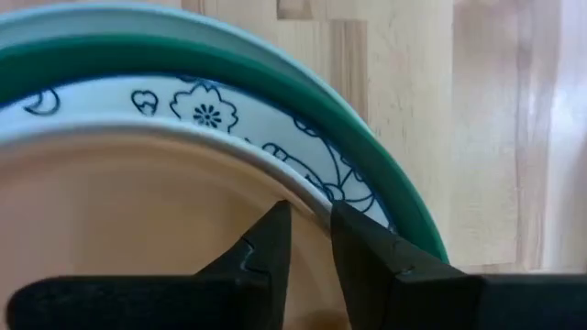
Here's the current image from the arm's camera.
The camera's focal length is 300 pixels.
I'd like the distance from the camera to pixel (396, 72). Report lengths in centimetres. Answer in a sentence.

Pixel (396, 72) lies at roughly 14.6 centimetres from the camera.

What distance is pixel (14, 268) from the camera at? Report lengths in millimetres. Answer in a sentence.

The camera sees pixel (14, 268) at a depth of 117 millimetres.

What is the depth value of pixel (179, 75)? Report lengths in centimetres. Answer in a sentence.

Pixel (179, 75) lies at roughly 10.3 centimetres from the camera.

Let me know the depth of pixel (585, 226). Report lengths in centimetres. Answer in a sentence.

Pixel (585, 226) is at a depth of 16.5 centimetres.

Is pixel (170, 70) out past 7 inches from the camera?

No

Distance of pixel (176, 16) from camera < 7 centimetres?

No

